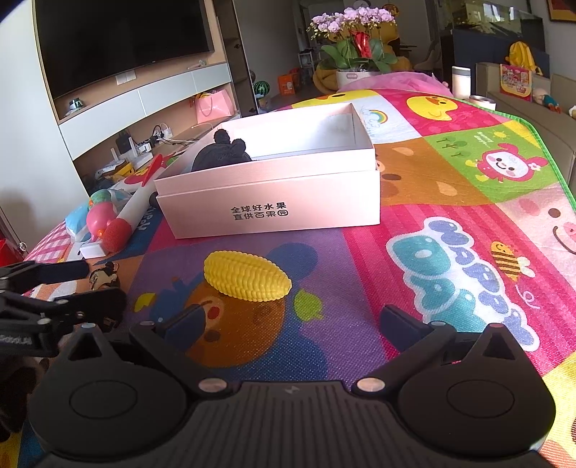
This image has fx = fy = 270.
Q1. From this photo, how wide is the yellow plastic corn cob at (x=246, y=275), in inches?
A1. 1.2 in

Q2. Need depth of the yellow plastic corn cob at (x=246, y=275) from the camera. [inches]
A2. 6.6 in

